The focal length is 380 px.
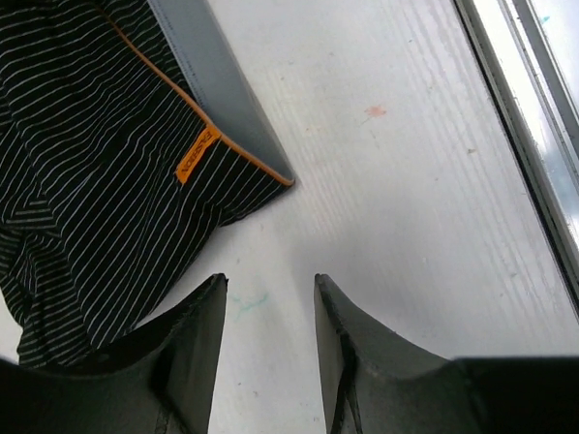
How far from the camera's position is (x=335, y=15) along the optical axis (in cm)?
17.8

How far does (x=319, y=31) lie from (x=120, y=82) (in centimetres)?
11.5

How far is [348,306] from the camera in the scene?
0.107 metres

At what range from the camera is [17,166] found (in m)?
0.228

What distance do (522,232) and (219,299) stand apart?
0.130 meters

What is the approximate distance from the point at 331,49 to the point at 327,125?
36 millimetres

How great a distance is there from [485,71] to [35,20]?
23.2 cm

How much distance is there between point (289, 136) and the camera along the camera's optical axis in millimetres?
191

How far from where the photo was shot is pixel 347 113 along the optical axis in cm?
18.1

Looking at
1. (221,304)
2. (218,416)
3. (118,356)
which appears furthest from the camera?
(218,416)

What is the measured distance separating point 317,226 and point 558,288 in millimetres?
109

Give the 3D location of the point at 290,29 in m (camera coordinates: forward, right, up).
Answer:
(0.186, 0.001, 0.093)

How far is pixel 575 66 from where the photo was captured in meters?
0.147

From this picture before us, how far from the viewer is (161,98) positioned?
201 millimetres

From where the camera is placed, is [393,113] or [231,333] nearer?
[393,113]

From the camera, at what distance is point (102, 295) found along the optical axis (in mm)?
201

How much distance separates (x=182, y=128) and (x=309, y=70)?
0.069 meters

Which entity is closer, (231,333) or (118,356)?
(118,356)

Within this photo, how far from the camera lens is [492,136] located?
0.530 ft

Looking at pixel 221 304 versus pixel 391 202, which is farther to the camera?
pixel 391 202

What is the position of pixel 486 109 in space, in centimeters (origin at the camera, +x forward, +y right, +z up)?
(16.2, 8.5, 4.6)

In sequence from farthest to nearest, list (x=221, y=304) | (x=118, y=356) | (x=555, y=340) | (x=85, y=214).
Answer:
(x=85, y=214)
(x=555, y=340)
(x=221, y=304)
(x=118, y=356)

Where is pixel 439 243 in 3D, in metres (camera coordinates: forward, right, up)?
(0.172, 0.069, -0.012)
